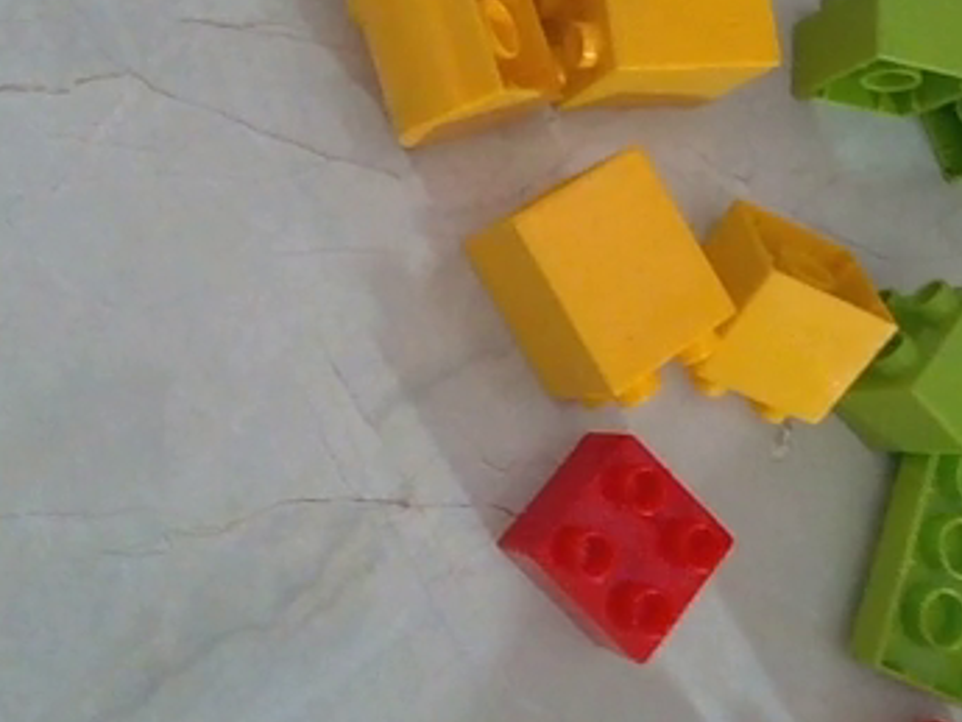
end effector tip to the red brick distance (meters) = 0.128
